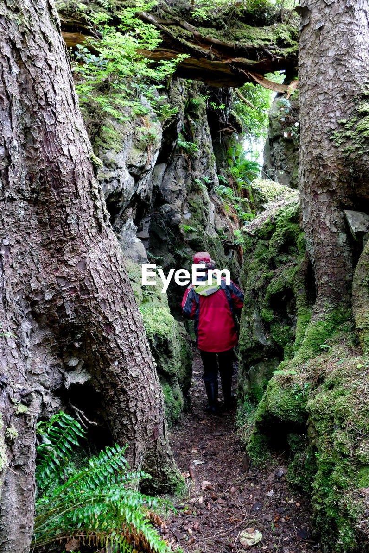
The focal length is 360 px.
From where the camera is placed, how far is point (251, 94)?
12.6 meters

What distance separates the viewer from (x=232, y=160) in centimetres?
1366

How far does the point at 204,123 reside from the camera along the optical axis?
444 inches

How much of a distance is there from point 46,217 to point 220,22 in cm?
719

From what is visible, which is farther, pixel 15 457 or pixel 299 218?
pixel 299 218

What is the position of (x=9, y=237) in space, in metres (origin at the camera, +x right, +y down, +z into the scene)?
(-1.31, -0.29, 2.70)

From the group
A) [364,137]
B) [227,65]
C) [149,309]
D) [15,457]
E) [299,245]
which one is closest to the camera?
[15,457]

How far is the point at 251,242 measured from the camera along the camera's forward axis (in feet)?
20.8

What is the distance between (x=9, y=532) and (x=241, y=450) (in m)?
3.19

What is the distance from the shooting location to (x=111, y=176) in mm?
5719

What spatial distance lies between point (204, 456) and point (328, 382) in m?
2.43

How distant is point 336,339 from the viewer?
12.9 feet

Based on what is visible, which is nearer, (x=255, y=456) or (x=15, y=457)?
(x=15, y=457)

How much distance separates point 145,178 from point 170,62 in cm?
208

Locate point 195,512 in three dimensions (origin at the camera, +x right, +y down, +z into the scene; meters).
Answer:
(0.12, 2.49, 3.83)

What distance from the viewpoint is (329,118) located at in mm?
4233

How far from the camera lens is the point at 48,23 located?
2.72 meters

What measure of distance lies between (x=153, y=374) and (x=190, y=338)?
17.1ft

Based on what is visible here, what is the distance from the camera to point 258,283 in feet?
18.8

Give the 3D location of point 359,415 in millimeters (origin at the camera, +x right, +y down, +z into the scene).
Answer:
(1408, 1124, 2945)

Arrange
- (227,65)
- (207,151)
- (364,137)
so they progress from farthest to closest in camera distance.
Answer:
(207,151) > (227,65) > (364,137)

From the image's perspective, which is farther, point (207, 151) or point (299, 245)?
point (207, 151)

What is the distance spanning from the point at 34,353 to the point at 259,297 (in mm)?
3597
